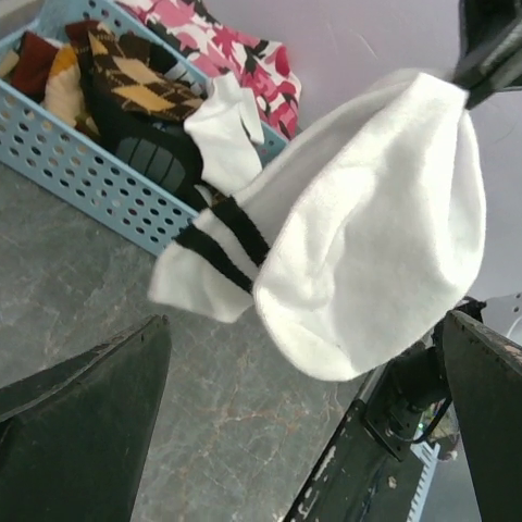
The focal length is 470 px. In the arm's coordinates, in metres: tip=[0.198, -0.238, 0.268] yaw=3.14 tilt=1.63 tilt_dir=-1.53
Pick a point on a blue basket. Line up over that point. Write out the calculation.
Blue basket: pixel (60, 163)
Going straight down, the gripper lands at: (56, 514)
Offset right in the image ≈ -0.097 m
Offset up in the image ≈ 0.240 m
Image right, in the arm's axes = (cos(yaw), sin(yaw)) = (cos(3.14), sin(3.14)) = (-1.000, 0.002)
Image up, in the arm's axes = (-sin(yaw), cos(yaw)) = (-0.002, -1.000)
Move = offset right · image right + offset up · image up = -0.097 · (-1.000, 0.002) + 0.240 · (-0.002, -1.000) = (0.097, -0.240) m
Target = tip + move = (0.198, -0.238) + (0.097, -0.240) = (0.295, -0.478) m
Length of the move = √(0.097² + (-0.240)²) = 0.259 m
Already lined up (within 0.02 m)? 0.259 ≥ 0.02, so no
